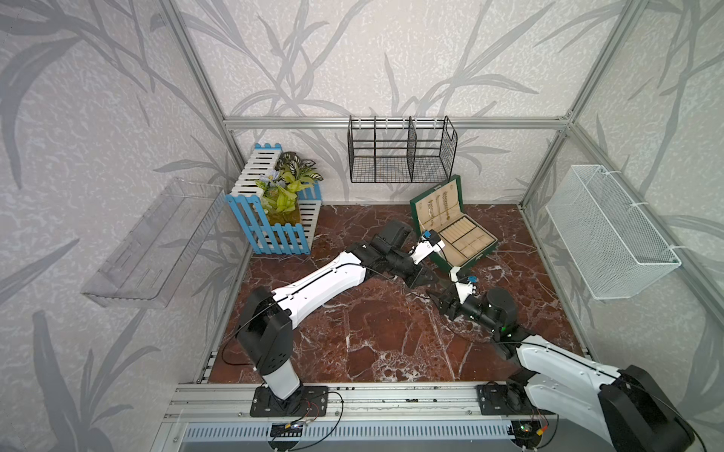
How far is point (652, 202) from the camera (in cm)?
69.5
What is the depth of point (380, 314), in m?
0.910
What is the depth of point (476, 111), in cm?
96.2
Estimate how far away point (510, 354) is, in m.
0.629
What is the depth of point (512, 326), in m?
0.666
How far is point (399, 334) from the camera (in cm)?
87.2
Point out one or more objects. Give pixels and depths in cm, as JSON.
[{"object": "artificial plant in amber vase", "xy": [281, 188], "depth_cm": 90.4}, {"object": "aluminium front rail", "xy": [208, 402], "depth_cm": 76.3}, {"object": "black wire basket", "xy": [381, 150], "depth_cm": 106.5}, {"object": "blue white picket fence planter", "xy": [245, 202], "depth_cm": 86.7}, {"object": "white mesh basket", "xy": [616, 249], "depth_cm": 64.6}]
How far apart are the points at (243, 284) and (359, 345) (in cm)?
47.0
